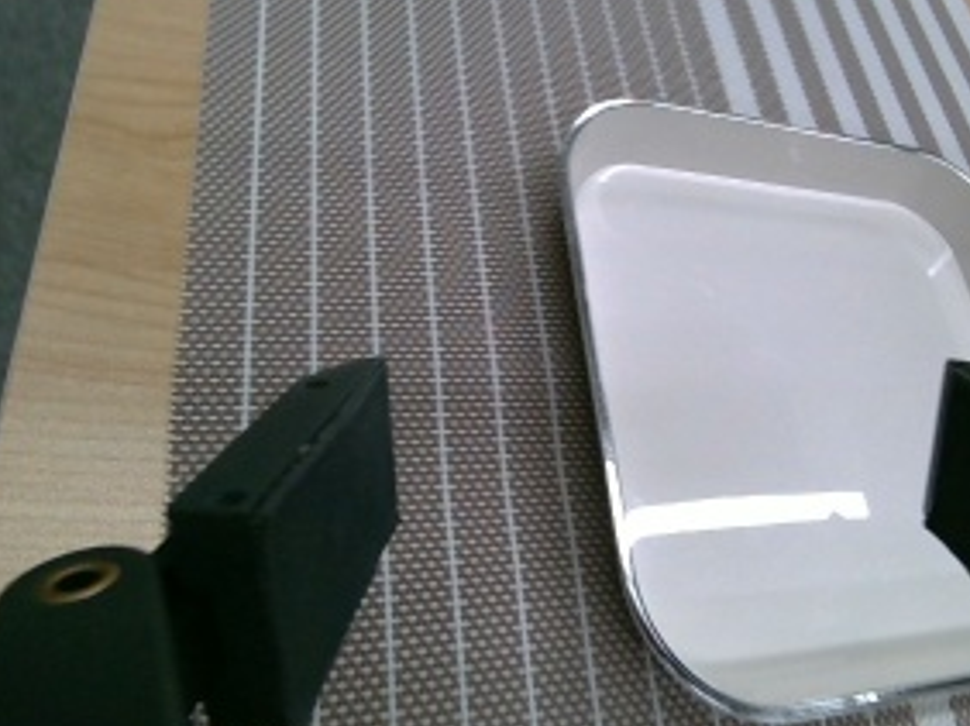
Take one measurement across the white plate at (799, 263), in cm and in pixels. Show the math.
Real size ≈ 16.0 cm
Opposite edges: (795, 130), (883, 695)
Size in the image = √((883 − 795)² + (695 − 130)²) = 572 px
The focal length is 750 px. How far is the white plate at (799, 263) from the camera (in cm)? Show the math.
Distance from the camera = focal length × real size ÷ size in the image = 750 × 16.0 ÷ 572 = 21.0 cm
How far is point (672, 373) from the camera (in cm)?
18.6
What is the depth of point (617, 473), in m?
0.17
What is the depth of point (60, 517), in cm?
12.7
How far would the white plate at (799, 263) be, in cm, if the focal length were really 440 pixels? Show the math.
Distance from the camera = focal length × real size ÷ size in the image = 440 × 16.0 ÷ 572 = 12.3 cm
